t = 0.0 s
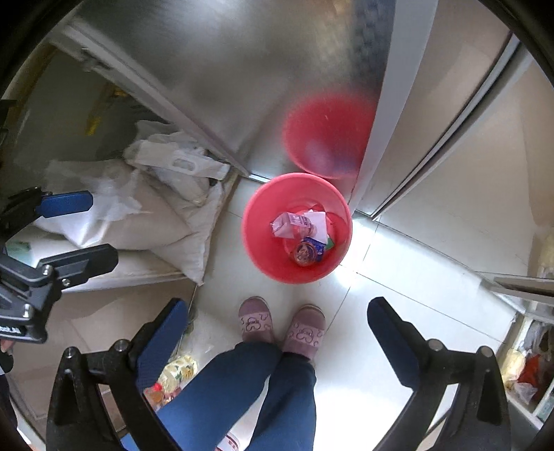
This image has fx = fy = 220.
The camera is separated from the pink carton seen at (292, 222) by fifty-two centimetres.
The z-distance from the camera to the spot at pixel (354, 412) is fifty-three centimetres.
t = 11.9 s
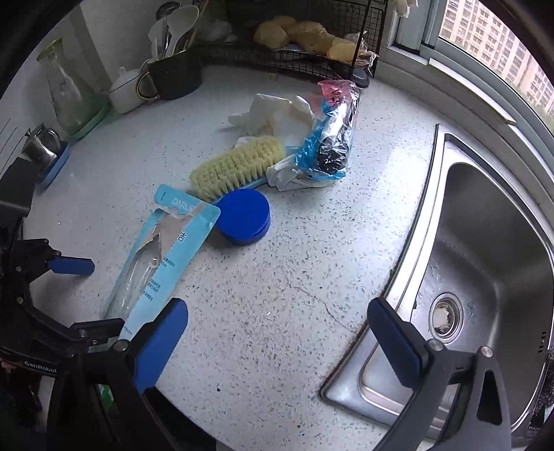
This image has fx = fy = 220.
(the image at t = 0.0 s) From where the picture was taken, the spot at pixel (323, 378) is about fifty-eight centimetres away.
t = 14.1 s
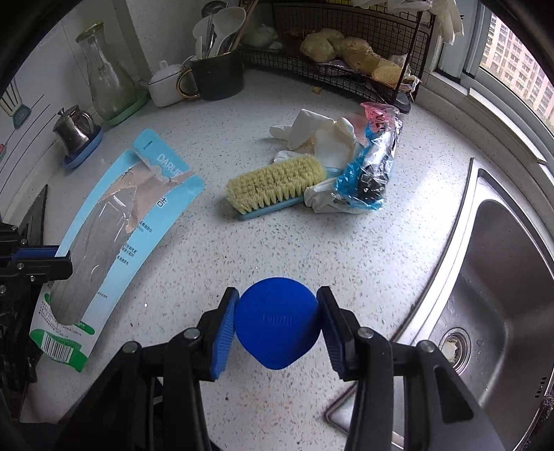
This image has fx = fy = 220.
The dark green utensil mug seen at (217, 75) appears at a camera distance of twenty-eight centimetres.
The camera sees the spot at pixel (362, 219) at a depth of twenty centimetres.
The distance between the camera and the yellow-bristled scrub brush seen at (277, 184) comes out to nineteen centimetres.
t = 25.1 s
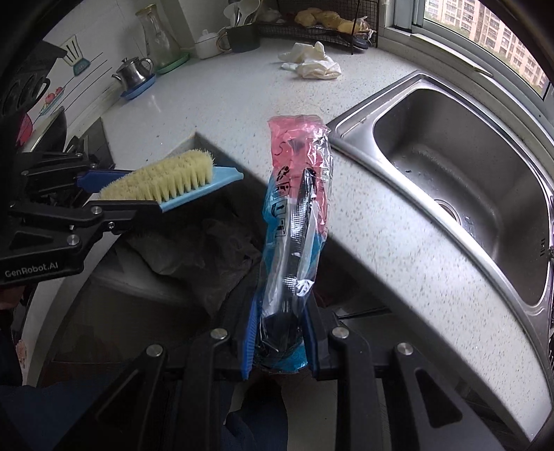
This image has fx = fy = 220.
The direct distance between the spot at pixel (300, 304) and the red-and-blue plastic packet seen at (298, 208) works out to five centimetres.
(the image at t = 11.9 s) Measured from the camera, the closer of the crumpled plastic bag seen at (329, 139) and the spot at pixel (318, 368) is the spot at pixel (318, 368).
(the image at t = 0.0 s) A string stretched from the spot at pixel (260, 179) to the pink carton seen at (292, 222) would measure twenty centimetres.
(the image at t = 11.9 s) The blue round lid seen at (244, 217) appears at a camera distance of seventeen centimetres.
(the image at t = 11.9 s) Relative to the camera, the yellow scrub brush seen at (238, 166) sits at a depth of eighteen centimetres.
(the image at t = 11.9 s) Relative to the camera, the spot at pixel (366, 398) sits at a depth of eleven centimetres.
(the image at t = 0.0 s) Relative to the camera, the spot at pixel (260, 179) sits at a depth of sixty-three centimetres.
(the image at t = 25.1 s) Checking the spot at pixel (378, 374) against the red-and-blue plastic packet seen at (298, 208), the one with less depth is the spot at pixel (378, 374).
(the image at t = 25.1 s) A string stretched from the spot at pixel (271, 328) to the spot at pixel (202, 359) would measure four centimetres.
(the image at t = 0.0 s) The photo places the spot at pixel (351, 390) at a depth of fifty-five centimetres.
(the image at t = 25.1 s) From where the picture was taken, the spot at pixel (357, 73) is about thirty-four centimetres away.
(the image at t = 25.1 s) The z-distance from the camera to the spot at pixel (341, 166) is twenty-three centimetres.
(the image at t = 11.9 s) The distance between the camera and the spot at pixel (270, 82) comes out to thirty-one centimetres.
